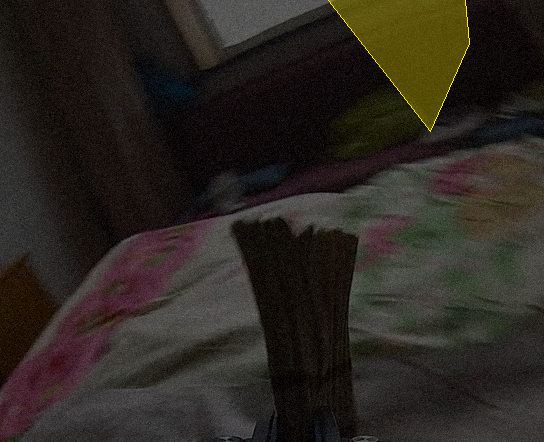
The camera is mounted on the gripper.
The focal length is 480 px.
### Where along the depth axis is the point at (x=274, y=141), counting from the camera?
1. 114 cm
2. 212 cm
2.

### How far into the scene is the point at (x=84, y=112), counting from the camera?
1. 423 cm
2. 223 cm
2.

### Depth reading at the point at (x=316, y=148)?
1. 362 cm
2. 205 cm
2.

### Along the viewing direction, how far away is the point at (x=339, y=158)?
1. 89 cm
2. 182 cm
2.

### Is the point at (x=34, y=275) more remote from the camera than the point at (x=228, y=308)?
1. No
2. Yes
2.

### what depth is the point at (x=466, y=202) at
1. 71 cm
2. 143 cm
1.

